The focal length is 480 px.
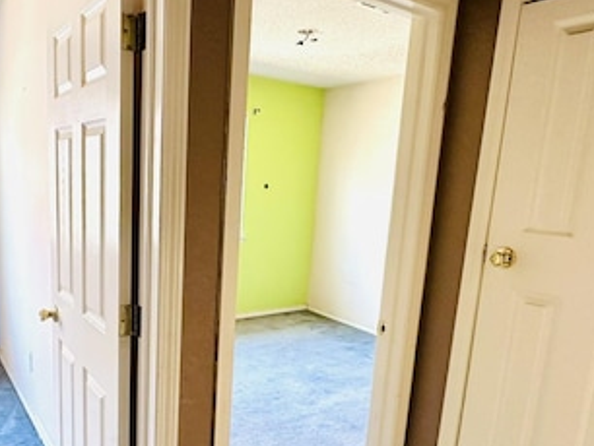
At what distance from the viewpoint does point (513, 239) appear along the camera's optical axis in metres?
1.62

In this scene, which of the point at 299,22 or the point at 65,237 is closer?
the point at 65,237

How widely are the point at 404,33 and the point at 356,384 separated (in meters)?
2.41

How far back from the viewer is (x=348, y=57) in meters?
3.97

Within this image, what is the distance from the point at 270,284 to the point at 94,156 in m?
3.98

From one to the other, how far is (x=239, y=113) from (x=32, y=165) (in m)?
1.66

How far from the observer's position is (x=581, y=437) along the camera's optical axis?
1.44 meters

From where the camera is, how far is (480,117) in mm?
1719

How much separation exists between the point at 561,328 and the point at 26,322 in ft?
8.69

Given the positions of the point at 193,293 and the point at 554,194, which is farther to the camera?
the point at 554,194

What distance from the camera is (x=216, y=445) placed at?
1283 mm

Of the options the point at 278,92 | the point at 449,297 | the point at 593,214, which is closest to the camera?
the point at 593,214

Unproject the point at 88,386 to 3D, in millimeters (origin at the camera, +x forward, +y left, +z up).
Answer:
(1418, 687, -540)

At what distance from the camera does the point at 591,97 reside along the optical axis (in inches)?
58.9

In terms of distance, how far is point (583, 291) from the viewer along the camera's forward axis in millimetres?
1468

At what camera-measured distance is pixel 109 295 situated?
1.25m

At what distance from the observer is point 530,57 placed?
161 cm

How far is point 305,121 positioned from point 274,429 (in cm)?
345

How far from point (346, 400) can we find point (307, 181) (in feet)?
9.01

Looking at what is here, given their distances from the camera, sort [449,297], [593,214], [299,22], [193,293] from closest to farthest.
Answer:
[193,293] < [593,214] < [449,297] < [299,22]

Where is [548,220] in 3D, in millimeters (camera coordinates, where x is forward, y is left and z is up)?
(1543, -727, -9)

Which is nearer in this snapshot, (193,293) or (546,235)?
(193,293)

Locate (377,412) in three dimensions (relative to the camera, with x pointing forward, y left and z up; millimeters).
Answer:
(1872, -303, -764)
